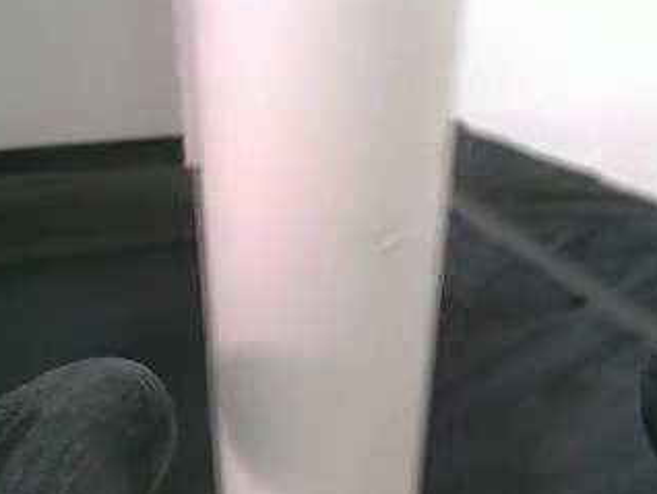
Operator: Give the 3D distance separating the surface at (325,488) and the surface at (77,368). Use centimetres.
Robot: Somewhere around 3.8 cm.
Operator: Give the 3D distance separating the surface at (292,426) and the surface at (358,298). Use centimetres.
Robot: Somewhere around 1.9 cm.
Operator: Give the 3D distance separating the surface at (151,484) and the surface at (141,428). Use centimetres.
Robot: Somewhere around 0.7 cm.
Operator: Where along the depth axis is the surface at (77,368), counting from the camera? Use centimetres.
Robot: Roughly 8.7 cm from the viewpoint.
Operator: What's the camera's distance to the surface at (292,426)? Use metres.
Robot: About 0.104 m.
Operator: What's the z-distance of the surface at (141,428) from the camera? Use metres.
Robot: That's 0.082 m.
